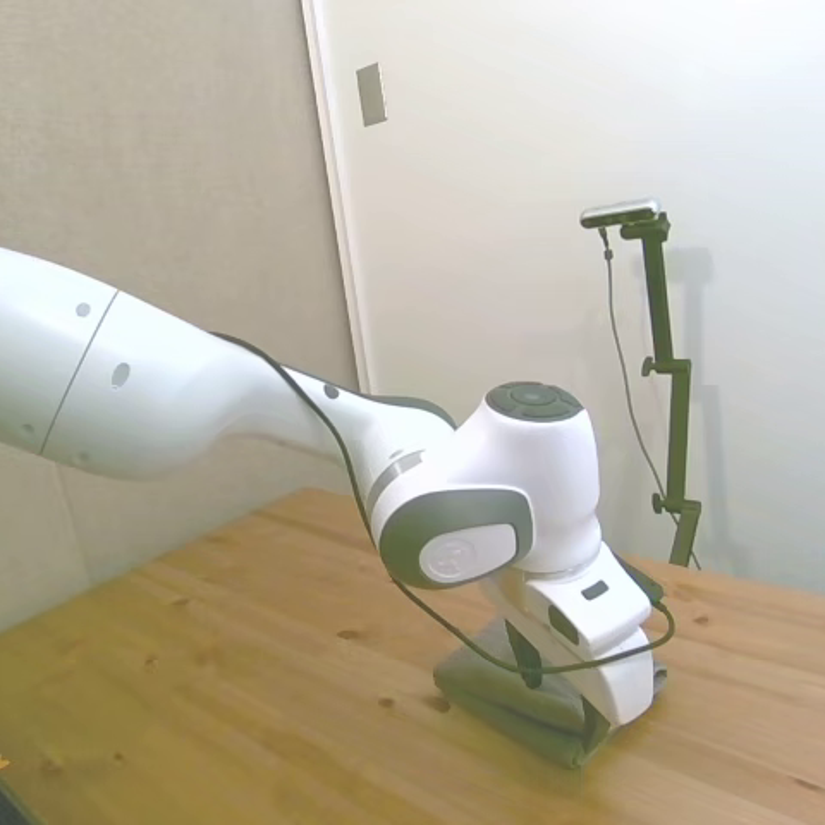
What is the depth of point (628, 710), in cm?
50.4
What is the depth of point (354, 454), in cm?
55.5
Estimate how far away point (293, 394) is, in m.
0.513
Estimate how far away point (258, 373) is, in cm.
47.7
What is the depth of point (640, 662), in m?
0.499
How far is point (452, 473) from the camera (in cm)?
46.5
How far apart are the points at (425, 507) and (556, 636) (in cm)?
19.4
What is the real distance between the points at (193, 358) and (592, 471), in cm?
28.3
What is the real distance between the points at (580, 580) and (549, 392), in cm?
14.6
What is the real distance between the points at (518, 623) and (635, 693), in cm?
13.3
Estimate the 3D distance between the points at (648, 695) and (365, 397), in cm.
31.8
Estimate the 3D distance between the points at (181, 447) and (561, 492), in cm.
25.6
